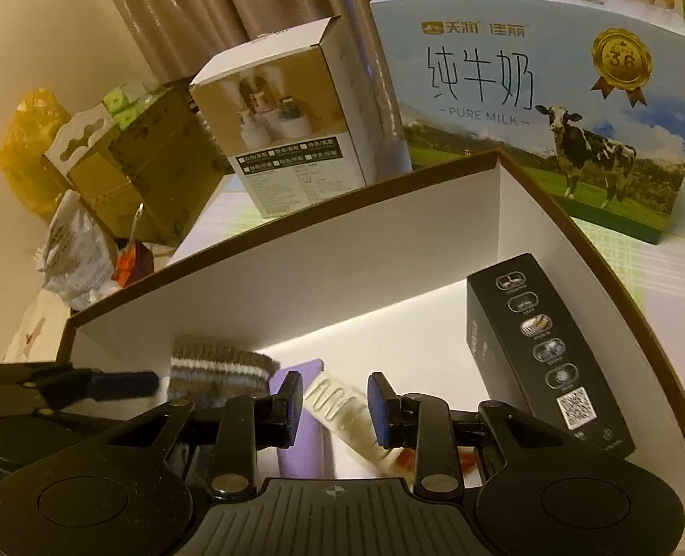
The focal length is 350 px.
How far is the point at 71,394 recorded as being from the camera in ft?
0.522

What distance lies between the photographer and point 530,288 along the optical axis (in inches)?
6.77

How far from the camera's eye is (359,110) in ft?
1.032

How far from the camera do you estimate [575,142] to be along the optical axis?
0.754 feet

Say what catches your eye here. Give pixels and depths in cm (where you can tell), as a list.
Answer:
- black FLYCO box (546, 347): 15.0 cm
- humidifier carton (288, 127): 30.4 cm
- blue pure-milk carton (541, 99): 22.1 cm
- clear plastic blister pack (336, 409)
- purple card (302, 442)

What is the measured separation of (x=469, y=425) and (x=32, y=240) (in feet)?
5.525

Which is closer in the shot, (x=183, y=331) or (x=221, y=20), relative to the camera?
(x=183, y=331)

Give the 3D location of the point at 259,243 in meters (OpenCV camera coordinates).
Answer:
(-0.051, -0.021, 0.214)

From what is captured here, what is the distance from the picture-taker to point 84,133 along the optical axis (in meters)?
0.984

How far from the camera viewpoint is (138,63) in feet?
4.339

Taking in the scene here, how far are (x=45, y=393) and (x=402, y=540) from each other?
0.646 feet

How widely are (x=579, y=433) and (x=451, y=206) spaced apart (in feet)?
0.506

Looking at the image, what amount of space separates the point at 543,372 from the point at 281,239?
16.4cm

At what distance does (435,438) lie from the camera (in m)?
0.073

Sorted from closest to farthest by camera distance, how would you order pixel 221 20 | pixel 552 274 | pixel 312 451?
1. pixel 552 274
2. pixel 312 451
3. pixel 221 20

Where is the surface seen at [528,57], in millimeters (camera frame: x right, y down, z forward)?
(138, -165, 201)

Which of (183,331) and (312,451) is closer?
(312,451)

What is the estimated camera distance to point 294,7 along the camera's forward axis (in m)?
1.010
